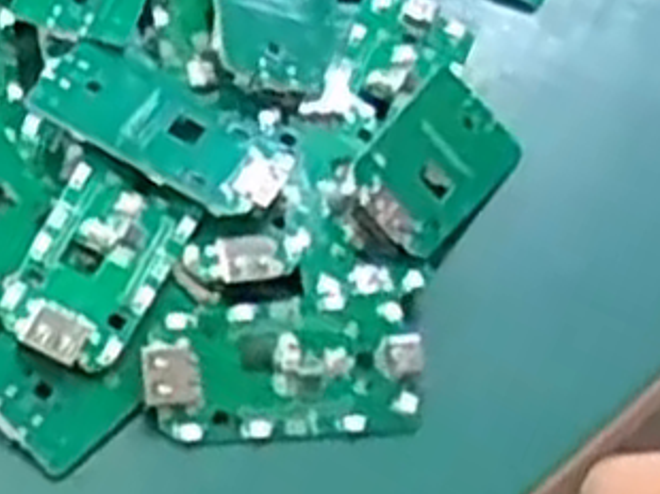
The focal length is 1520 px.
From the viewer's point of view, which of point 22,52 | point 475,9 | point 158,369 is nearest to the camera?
point 158,369

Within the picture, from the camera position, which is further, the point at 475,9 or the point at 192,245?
the point at 475,9

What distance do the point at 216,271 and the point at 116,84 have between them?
0.179ft

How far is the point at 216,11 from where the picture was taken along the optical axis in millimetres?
387

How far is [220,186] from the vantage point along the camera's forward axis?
0.358 meters

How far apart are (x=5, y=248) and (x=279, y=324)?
65 mm

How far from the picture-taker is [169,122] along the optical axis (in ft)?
1.213

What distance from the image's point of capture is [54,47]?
0.377 meters

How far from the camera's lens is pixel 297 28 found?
392 mm

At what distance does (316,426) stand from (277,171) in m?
0.064

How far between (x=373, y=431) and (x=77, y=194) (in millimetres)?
87

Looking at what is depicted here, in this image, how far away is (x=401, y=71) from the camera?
16.05 inches

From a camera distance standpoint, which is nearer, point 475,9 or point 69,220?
point 69,220

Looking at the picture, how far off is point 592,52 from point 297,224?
0.128m

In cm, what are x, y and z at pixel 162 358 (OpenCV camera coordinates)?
(-3.7, 2.5, 33.6)

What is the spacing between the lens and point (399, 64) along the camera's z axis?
40.9cm

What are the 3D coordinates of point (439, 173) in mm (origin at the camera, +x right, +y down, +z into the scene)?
(28, -19, 390)

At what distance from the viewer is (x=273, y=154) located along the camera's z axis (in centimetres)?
37.6

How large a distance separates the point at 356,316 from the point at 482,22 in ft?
0.411

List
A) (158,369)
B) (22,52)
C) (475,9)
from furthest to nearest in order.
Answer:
(475,9) → (22,52) → (158,369)

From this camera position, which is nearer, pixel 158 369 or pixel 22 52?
pixel 158 369

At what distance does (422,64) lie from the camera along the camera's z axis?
1.348 feet

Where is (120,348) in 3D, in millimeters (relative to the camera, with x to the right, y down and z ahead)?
(-46, 23, 336)
